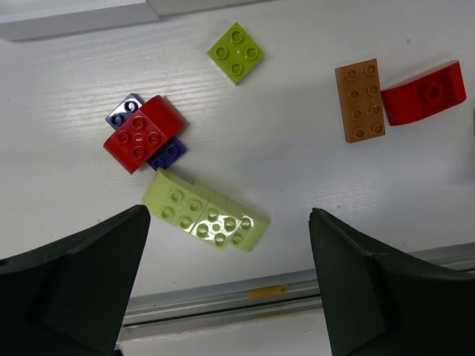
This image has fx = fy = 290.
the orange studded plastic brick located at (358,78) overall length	6.2 centimeters
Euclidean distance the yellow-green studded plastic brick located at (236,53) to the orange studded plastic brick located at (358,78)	10.2 centimeters
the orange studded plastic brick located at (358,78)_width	3.4 centimeters
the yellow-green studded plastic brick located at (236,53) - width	3.1 centimeters
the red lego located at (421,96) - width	3.3 centimeters
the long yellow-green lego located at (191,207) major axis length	10.8 centimeters
